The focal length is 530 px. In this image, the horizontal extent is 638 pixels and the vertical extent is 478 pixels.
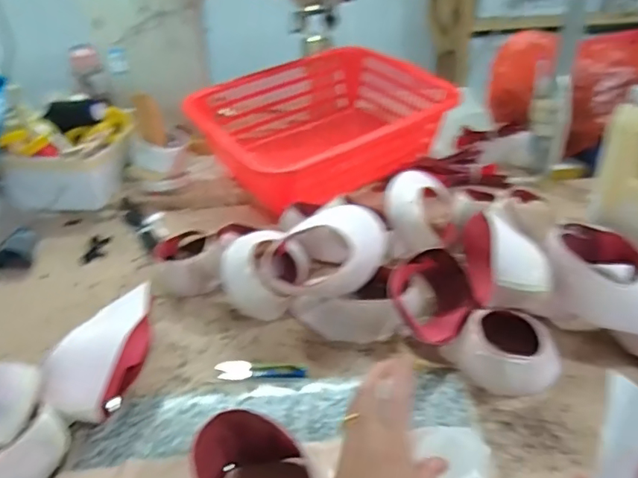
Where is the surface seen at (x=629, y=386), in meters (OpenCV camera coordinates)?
(0.212, 0.101, 0.364)

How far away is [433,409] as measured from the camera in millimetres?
537

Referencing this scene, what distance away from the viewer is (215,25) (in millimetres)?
1714

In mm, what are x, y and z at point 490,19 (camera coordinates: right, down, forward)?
(654, -839, 2034)

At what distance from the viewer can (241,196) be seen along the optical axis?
0.95 meters

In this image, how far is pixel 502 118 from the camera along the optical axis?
40.15 inches

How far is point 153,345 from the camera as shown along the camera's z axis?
65.0 cm

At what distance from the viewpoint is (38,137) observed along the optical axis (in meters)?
0.86

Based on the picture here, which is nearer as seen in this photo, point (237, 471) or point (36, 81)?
point (237, 471)

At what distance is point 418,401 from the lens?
54.6cm

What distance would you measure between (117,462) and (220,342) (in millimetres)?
190

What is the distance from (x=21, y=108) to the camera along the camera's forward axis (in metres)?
1.02

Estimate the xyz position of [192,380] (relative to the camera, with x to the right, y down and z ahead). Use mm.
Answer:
(-143, 159, 601)

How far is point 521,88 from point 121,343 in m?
0.82

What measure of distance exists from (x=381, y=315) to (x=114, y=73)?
0.71 meters

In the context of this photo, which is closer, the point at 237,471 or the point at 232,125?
the point at 237,471

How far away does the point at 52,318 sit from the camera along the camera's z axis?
70.7 centimetres

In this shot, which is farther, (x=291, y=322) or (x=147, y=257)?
(x=147, y=257)

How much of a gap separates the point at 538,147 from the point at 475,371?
53.5cm

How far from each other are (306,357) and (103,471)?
0.790 feet

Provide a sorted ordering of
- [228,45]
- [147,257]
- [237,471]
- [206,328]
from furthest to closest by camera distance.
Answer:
1. [228,45]
2. [147,257]
3. [206,328]
4. [237,471]

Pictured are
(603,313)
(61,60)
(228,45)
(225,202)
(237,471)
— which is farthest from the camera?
(228,45)

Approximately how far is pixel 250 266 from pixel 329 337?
0.14 meters
